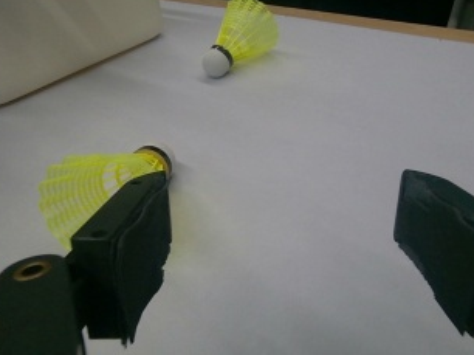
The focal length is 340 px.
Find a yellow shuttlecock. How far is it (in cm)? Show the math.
Pixel: (247, 37)
Opposite edges: (219, 31), (265, 52)
Span in the image = √((265 - 219)² + (52 - 31)²) = 51 px
Actual span ≈ 5.2 cm
Depth = focal length · actual span / span in the image = 340 · 5.2 / 51 = 34.7 cm
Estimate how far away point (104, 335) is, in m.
0.069
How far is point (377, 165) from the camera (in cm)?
22.1
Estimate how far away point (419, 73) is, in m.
0.315
